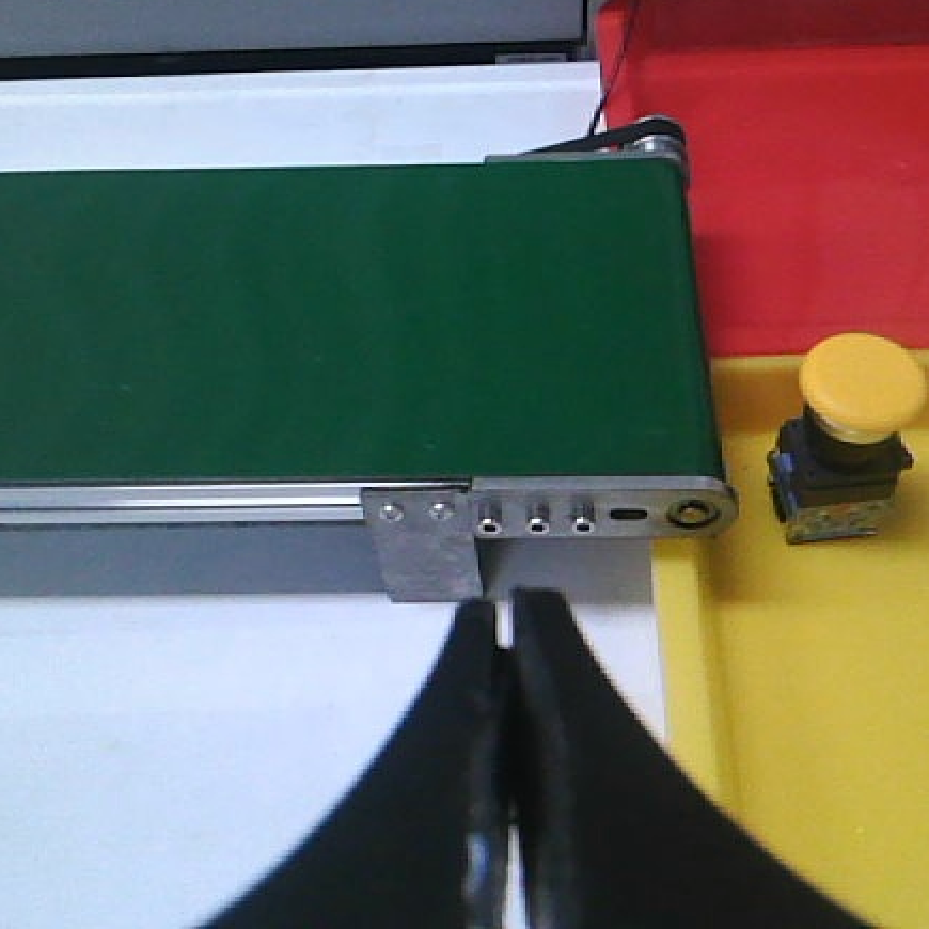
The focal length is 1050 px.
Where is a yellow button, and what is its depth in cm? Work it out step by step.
Position in the image: (861, 383)
Endpoints: (826, 339), (899, 428)
Size in the image = √((899 − 826)² + (428 − 339)²) = 115 px
True size ≈ 3.6 cm
Depth = focal length × true size ÷ size in the image = 1050 × 3.6 ÷ 115 = 32.9 cm
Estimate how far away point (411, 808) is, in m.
0.074
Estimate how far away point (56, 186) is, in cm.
41.4
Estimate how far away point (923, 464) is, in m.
0.396
